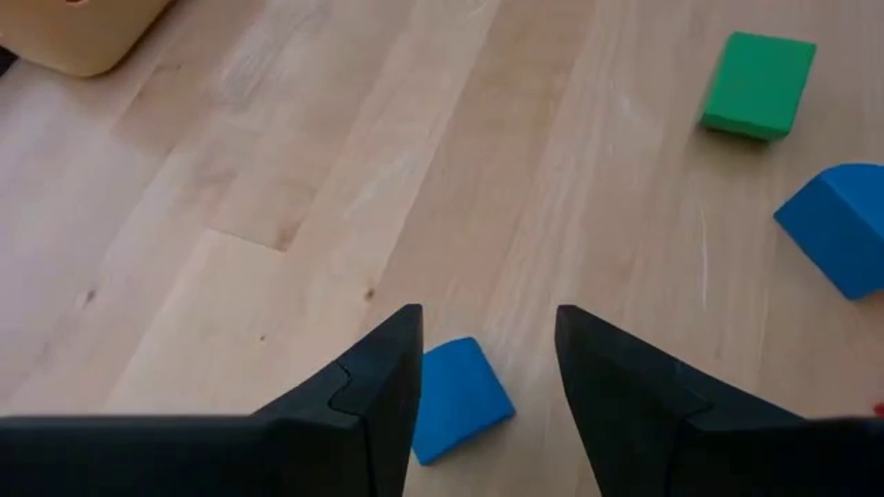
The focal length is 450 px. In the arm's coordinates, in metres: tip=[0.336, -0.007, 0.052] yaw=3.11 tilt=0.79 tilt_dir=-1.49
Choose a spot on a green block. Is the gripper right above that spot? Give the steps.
Green block: pixel (763, 71)
Spot straight below the gripper: (493, 366)
Offset right in the image ≈ 0.109 m
Offset up in the image ≈ 0.104 m
Image right, in the arm's axes = (cos(yaw), sin(yaw)) = (cos(3.11), sin(3.11)) = (-1.000, 0.032)
Image up, in the arm's axes = (-sin(yaw), cos(yaw)) = (-0.032, -1.000)
Move = offset right × image right + offset up × image up = 0.109 × (-1.000, 0.032) + 0.104 × (-0.032, -1.000) = (-0.112, -0.101) m
Goal = tip + move = (0.336, -0.007) + (-0.112, -0.101) = (0.224, -0.108) m
Length of the move = √((-0.112)² + (-0.101)²) = 0.151 m
Lined up (within 0.02 m)? 0.151 ≥ 0.02, so no
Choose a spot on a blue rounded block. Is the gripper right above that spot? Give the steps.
Blue rounded block: pixel (830, 218)
Spot straight below the gripper: (493, 366)
Offset right in the image ≈ 0.113 m
Offset up in the image ≈ 0.042 m
Image right, in the arm's axes = (cos(yaw), sin(yaw)) = (cos(3.11), sin(3.11)) = (-1.000, 0.032)
Image up, in the arm's axes = (-sin(yaw), cos(yaw)) = (-0.032, -1.000)
Move = offset right × image right + offset up × image up = 0.113 × (-1.000, 0.032) + 0.042 × (-0.032, -1.000) = (-0.114, -0.038) m
Goal = tip + move = (0.336, -0.007) + (-0.114, -0.038) = (0.222, -0.045) m
Length of the move = √((-0.114)² + (-0.038)²) = 0.120 m
Lined up (within 0.02 m)? 0.120 ≥ 0.02, so no
